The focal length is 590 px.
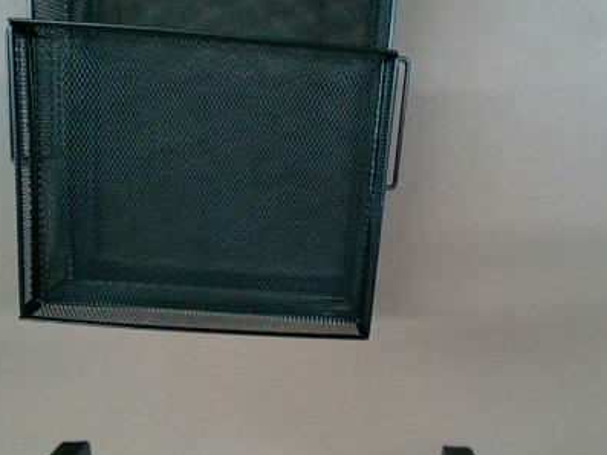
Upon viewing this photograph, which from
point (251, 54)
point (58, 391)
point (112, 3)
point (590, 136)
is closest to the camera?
point (251, 54)

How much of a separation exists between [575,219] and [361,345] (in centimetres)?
23.8

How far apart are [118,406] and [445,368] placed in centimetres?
32.8

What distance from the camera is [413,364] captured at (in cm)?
58.3

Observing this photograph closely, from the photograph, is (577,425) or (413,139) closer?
(413,139)

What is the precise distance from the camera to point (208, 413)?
1.927ft

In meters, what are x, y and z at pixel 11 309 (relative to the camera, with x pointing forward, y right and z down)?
(0.563, -0.278, 0.078)

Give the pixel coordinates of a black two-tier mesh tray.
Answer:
[202,182]

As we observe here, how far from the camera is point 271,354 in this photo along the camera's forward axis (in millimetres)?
577

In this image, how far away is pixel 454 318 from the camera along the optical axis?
1.886ft

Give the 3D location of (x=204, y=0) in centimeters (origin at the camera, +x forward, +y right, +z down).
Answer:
(51.4, -8.5, -19.5)

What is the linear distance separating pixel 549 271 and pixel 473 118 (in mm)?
167

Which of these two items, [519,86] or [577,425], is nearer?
[519,86]

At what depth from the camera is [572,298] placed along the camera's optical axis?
574 millimetres

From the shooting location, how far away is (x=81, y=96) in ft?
1.47

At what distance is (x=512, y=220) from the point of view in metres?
0.56

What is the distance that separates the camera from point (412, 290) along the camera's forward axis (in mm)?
568

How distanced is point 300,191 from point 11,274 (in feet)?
0.93
